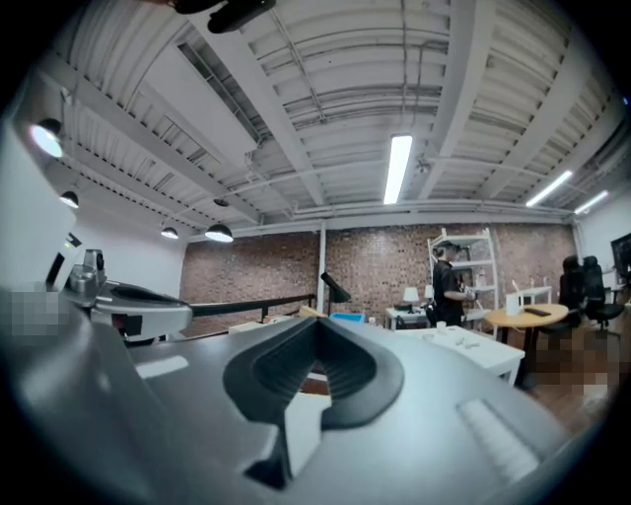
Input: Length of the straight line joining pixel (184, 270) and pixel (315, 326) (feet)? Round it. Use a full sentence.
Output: The 3D distance between pixel (184, 270) and pixel (315, 326) comes to 23 ft.
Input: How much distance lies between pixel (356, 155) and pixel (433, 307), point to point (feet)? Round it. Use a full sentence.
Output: The straight-line distance between pixel (356, 155) and pixel (433, 307) is 7 ft.
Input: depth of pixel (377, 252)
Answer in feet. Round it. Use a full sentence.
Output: The distance between the lens and pixel (377, 252) is 9 ft.
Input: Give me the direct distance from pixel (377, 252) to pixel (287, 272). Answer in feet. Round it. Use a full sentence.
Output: Pixel (377, 252) and pixel (287, 272) sit about 6 ft from each other.
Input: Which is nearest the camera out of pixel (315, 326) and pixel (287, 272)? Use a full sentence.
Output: Measured from the camera, the closer of pixel (315, 326) and pixel (287, 272) is pixel (315, 326).
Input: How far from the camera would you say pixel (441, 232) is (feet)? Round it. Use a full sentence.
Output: Looking through the camera, pixel (441, 232) is about 8 ft away.
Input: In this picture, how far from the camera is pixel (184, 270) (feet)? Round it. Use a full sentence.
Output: The camera sees pixel (184, 270) at a depth of 15 ft.
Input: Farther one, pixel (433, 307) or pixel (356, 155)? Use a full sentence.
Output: Of the two, pixel (433, 307) and pixel (356, 155), the farther is pixel (356, 155).
